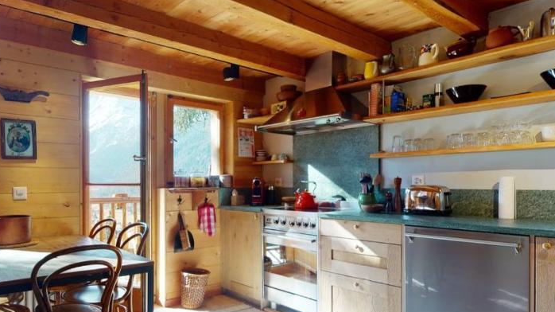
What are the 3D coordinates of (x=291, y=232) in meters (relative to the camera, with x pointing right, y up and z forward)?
(0.09, -0.66, 3.40)

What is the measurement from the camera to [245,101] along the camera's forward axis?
14.6ft

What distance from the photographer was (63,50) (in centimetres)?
302

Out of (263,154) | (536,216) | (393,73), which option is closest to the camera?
(536,216)

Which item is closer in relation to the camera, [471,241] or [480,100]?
[471,241]

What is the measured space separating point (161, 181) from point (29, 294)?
1582 millimetres

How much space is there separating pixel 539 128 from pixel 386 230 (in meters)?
1.14

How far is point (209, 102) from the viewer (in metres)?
4.24

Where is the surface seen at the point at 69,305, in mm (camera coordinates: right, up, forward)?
(-1148, -820, 1986)

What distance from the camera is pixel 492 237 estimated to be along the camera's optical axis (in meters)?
2.34

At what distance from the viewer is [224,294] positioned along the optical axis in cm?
402

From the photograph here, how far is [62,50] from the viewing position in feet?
9.90

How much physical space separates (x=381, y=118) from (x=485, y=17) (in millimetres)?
952

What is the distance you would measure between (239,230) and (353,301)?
4.48 feet

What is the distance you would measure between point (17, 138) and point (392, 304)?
291 centimetres

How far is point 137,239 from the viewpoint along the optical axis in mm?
3576

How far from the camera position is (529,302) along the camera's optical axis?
7.27 feet

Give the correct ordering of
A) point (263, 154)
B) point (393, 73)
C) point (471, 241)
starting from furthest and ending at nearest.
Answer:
1. point (263, 154)
2. point (393, 73)
3. point (471, 241)

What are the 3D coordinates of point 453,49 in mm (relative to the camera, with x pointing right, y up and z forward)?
(1204, 736, 3108)

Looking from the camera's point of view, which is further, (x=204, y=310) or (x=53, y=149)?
(x=204, y=310)

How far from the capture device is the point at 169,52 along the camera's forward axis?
364 cm

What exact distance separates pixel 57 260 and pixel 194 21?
6.74ft

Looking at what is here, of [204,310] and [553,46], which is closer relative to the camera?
[553,46]
